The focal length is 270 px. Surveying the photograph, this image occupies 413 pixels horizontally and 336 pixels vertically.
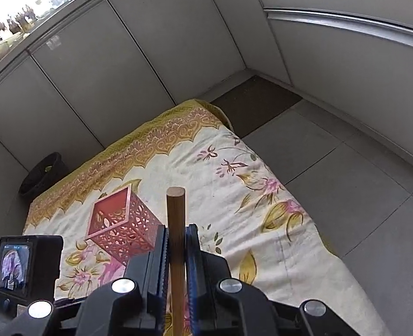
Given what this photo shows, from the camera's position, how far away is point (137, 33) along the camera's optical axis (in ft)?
3.346

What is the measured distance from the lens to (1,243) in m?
0.206

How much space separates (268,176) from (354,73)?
42.2 centimetres

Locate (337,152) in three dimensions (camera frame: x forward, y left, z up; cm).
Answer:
(77.9, -41.3, 5.0)

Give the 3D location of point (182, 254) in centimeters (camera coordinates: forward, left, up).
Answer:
(11.3, 1.0, -3.7)

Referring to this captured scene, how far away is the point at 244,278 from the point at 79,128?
108.6 cm

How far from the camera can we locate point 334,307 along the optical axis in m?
0.231

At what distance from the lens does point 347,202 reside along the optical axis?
2.124ft

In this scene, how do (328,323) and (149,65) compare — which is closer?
(328,323)

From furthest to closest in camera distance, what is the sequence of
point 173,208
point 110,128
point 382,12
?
point 110,128
point 382,12
point 173,208

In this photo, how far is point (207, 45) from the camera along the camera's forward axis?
3.785ft

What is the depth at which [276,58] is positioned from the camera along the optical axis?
3.066ft

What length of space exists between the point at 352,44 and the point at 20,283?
2.402 ft

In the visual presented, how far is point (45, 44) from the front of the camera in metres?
0.892

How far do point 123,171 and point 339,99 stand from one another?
650 millimetres

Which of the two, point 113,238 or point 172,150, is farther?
point 172,150

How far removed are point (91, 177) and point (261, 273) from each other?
511 millimetres

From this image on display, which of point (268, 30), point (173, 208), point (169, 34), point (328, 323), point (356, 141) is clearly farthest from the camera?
point (169, 34)

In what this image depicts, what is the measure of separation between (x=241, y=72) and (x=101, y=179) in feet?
3.092

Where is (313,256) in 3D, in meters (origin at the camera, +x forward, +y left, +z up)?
(0.287, -0.127, -0.102)

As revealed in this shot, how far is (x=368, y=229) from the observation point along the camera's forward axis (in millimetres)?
564

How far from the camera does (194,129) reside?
1.968ft

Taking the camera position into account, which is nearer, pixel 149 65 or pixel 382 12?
pixel 382 12
